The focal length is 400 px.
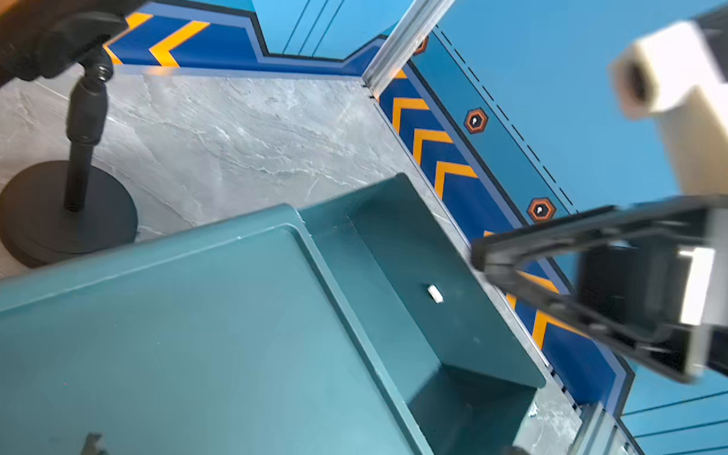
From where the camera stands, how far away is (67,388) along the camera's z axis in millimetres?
111

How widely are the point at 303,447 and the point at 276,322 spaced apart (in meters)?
0.05

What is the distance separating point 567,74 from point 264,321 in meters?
0.69

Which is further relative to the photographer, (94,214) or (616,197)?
(616,197)

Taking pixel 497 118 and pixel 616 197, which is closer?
pixel 616 197

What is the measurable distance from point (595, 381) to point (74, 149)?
83.2 cm

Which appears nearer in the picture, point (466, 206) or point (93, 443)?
point (93, 443)

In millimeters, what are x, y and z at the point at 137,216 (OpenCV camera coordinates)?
(-238, -10, 388)

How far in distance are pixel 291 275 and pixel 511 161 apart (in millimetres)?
665

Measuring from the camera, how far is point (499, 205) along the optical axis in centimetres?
79.8

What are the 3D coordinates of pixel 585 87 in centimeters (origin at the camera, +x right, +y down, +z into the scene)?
(33.9, -20.3, 68.3)

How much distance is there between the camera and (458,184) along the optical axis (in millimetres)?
839

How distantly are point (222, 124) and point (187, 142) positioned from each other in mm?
67

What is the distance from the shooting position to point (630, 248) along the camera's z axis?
0.612 ft

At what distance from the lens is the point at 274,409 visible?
0.15m

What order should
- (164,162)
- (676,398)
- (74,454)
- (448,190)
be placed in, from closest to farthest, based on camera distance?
(74,454), (164,162), (676,398), (448,190)

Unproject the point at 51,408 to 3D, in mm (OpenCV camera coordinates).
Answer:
(-95, 52, 106)

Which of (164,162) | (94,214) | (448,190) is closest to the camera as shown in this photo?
(94,214)

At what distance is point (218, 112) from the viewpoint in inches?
21.30

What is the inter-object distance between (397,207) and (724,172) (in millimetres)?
205

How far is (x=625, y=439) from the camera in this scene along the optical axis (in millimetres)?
726

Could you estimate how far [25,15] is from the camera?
188mm

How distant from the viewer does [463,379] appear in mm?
365
